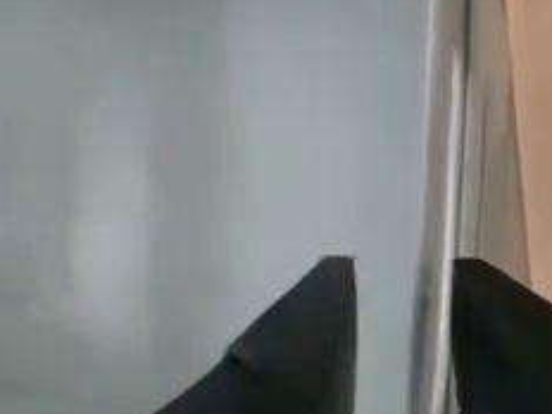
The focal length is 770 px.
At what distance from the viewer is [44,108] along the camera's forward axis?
23.1 cm

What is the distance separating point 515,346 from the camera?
3.02 inches

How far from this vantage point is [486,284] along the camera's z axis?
9.3cm

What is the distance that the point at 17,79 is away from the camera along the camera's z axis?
0.233 m

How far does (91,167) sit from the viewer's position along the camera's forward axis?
22.8 cm

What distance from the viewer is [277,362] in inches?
2.91

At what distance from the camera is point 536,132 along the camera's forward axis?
1.110 ft

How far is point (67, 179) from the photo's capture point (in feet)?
0.756

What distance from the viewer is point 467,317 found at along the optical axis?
91mm
